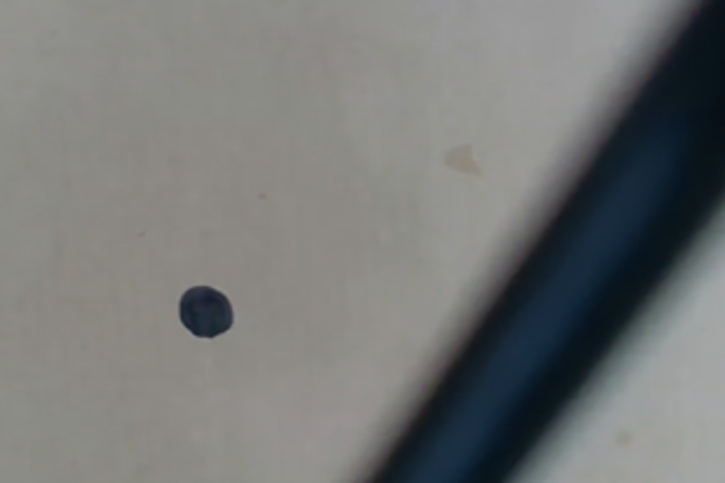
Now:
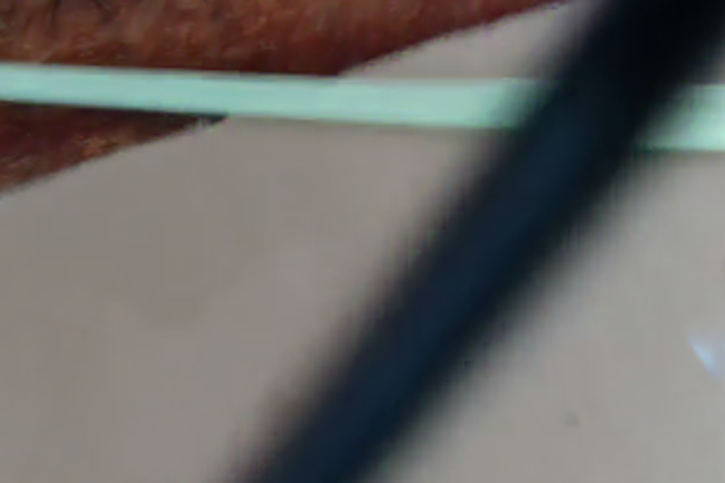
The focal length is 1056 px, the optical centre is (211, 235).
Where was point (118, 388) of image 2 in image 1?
[327, 115]
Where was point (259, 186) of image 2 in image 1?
out of view
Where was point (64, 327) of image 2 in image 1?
[292, 51]
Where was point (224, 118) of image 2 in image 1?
out of view
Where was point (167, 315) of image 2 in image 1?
[383, 62]
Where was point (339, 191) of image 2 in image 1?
out of view
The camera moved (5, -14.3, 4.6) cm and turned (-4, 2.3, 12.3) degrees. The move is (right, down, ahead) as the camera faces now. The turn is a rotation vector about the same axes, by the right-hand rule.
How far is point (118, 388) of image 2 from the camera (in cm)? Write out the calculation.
Match in image 1: (327, 115)
Lens distortion: small
Without the rotation = (327, 115) rotated by (4, -2.3, -12.3) degrees = (249, 23)
Disparity in y = 23 - 388 = -365 px
Pixels from centre = 23 - 235 = -212 px
Depth = (focal length * move down - pixels from centre * move ahead) / disparity = (1056 * (-14.3) - (-212) * 4.6) / (-365) = (-15100.8 - (-975.2)) / (-365) = -14125.6 / (-365) = 38.7 cm
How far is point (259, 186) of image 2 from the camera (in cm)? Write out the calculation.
Match in image 1: out of view, so can't triangulate
Estimated depth ~ 38.7 cm
